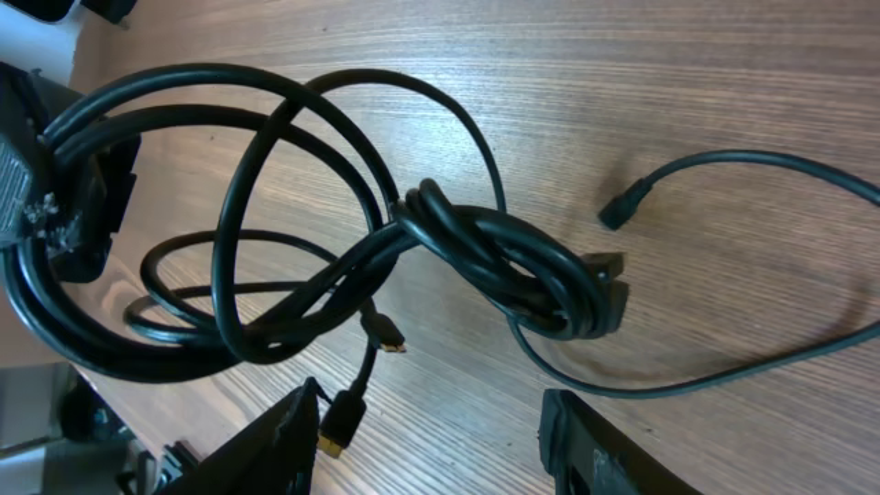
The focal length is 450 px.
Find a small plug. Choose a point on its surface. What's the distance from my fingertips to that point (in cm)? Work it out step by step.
Where the fingertips would meet: at (434, 410), depth ~ 9.5 cm
Small plug: at (622, 206), depth ~ 27.3 cm
Forward = object depth - fingertip depth = 27.3 - 9.5 = 17.8 cm
Right of the fingertips ~ 11.5 cm
Down from the fingertips ~ -5.9 cm
Distance = sqrt(forward**2 + right**2 + down**2) = sqrt(17.8**2 + 11.5**2 + (-5.9)**2) = 22.0 cm
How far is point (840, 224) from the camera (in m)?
0.219
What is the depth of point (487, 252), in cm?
11.0
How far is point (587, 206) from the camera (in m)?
0.288
